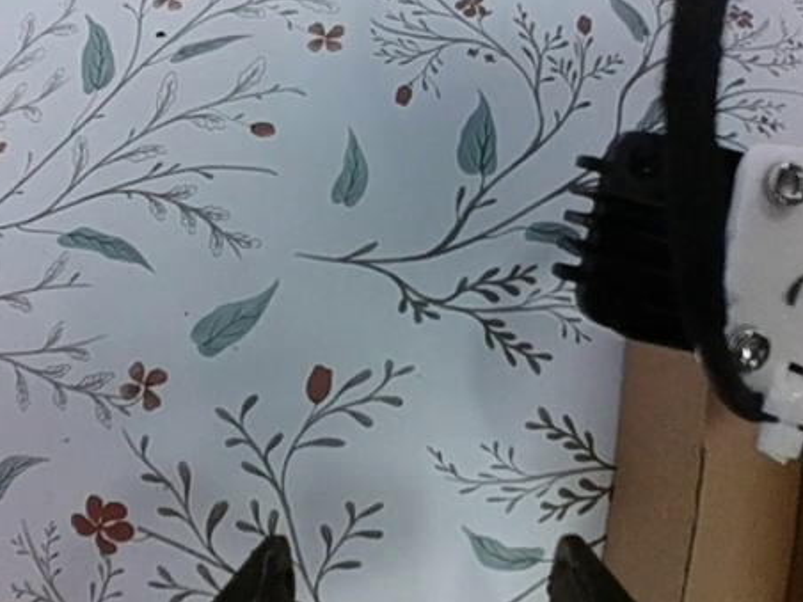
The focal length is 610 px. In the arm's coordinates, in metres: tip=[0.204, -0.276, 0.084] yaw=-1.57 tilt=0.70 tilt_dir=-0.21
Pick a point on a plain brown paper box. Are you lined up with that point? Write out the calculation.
Plain brown paper box: pixel (752, 560)
Going straight down, the gripper lands at: (375, 498)
Error right in the image: about 0.139 m
Error up in the image: about -0.036 m
Image right, in the arm's axes = (cos(yaw), sin(yaw)) = (cos(-1.57), sin(-1.57)) = (0.001, -1.000)
Image up, in the arm's axes = (-sin(yaw), cos(yaw)) = (1.000, 0.001)
Move = error right * image right + error up * image up = 0.139 * (0.001, -1.000) + (-0.036) * (1.000, 0.001) = (-0.036, -0.139) m
Goal = tip + move = (0.204, -0.276) + (-0.036, -0.139) = (0.168, -0.415) m
Length of the move = sqrt((-0.036)^2 + (-0.139)^2) = 0.144 m
Lined up (within 0.02 m)? 0.144 >= 0.02, so no
